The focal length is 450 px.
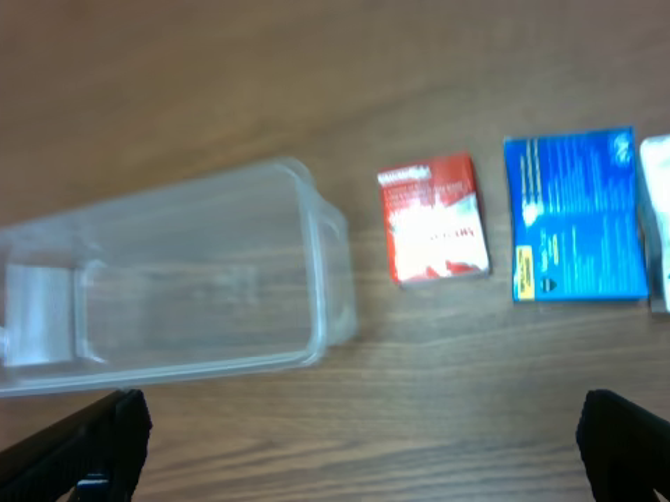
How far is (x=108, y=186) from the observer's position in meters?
0.482

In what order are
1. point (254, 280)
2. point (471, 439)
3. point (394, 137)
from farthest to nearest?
point (254, 280) > point (394, 137) > point (471, 439)

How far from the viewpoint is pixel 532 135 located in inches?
13.10

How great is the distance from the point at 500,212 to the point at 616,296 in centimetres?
9.8

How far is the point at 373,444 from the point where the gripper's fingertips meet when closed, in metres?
0.280

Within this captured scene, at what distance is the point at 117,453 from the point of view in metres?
0.087

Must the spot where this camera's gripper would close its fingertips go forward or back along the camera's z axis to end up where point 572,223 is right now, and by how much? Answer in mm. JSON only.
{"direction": "forward", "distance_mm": 192}

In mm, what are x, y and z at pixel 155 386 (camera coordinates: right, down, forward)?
(-166, 126, 429)

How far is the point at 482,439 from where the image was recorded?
0.320 m

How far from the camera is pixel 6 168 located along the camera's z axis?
1.783ft

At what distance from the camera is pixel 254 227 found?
40.9cm

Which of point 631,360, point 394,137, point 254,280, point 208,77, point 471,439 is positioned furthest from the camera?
point 208,77

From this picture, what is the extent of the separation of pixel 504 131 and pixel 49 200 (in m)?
0.476

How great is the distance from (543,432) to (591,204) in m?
0.160

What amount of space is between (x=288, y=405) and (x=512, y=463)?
7.00 inches

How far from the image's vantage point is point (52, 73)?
53.7cm

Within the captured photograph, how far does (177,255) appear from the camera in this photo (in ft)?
1.432

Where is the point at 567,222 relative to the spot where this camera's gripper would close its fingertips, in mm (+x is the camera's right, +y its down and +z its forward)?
(148, -53, 194)

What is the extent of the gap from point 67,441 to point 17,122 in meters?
0.607

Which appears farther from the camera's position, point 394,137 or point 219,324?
point 219,324

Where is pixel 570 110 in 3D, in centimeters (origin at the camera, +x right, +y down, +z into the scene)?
(17.5, -10.4, 32.5)

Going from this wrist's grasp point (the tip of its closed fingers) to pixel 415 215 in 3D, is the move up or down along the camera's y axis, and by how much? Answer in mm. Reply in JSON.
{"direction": "up", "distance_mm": 60}

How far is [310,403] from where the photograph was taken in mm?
371

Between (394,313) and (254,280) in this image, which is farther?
(254,280)

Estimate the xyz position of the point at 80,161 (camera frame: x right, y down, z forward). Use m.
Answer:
(-0.275, -0.098, 0.502)

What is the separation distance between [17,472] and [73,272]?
46.8 cm

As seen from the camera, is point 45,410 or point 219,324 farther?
point 45,410
